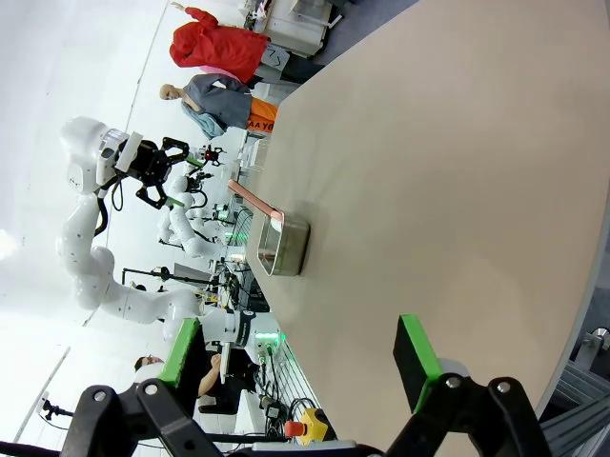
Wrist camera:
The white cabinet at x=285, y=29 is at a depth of 3252 millimeters.
